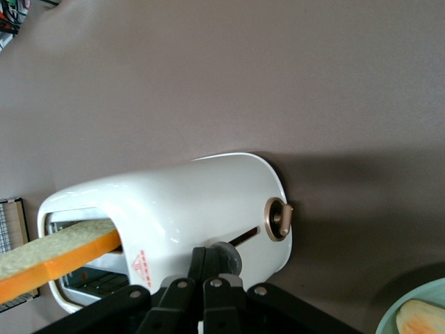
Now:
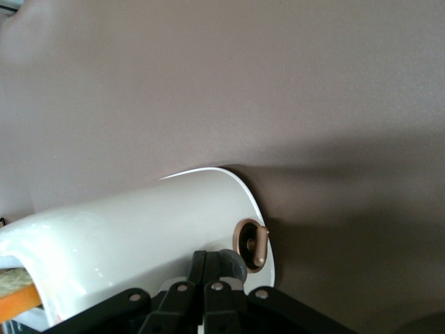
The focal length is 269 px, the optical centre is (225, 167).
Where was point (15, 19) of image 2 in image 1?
[55, 12]
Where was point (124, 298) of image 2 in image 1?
on the gripper
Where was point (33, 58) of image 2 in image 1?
[69, 47]
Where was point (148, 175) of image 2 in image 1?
[175, 155]
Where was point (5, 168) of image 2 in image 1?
[28, 149]
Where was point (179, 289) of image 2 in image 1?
on the gripper
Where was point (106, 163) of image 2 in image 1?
[134, 145]
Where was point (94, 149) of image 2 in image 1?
[124, 132]
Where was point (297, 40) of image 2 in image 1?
[319, 43]
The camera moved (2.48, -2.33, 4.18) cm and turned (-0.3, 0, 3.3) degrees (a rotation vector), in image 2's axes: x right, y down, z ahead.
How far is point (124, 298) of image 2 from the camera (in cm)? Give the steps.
Match in image 1: it moves with the camera, so can't triangulate
Estimated depth ≈ 9.9 cm
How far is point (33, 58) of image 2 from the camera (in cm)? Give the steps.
Match in image 1: (69, 47)
Lens distortion: small
With the camera's turn undone = (69, 47) rotated by (0.3, 0, -3.3) degrees = (62, 55)
Parallax in x = 62 - 33 = 29 px
Pixels from centre = 62 - 225 = -163 px
Depth = (focal length × move right - pixels from centre × move ahead) / parallax = (269 × 2.48 - (-163) × 4.18) / 29 = (667.12 - (-681.34)) / 29 = 1348.46 / 29 = 46.5 cm
